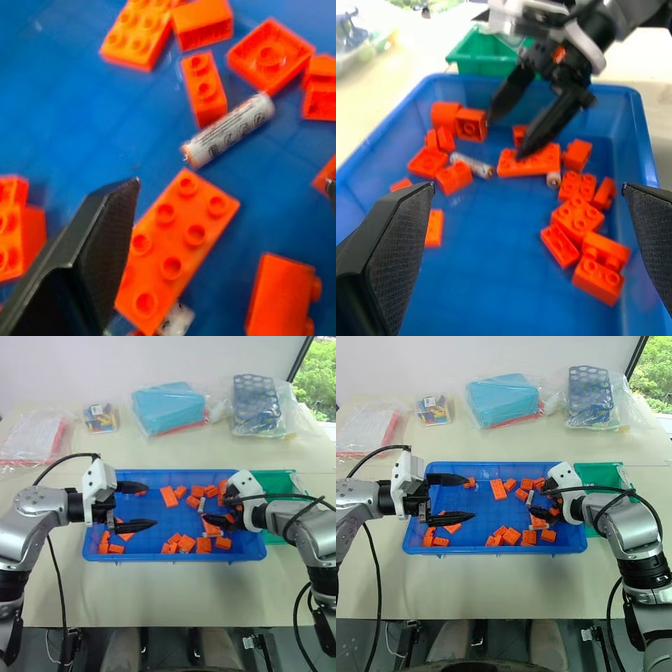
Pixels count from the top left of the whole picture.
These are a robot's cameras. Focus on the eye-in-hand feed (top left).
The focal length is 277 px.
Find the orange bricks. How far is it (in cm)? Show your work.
Pixel: (176, 248)
Opposite edges: (121, 313), (210, 183)
Size in the image = √((210 - 121)² + (313 - 183)²) = 158 px
Physical size ≈ 6.3 cm
Depth = focal length × physical size / size in the image = 277 × 6.3 / 158 = 11.0 cm
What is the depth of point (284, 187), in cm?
13.3
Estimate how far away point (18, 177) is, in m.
0.155
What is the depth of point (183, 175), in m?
0.127
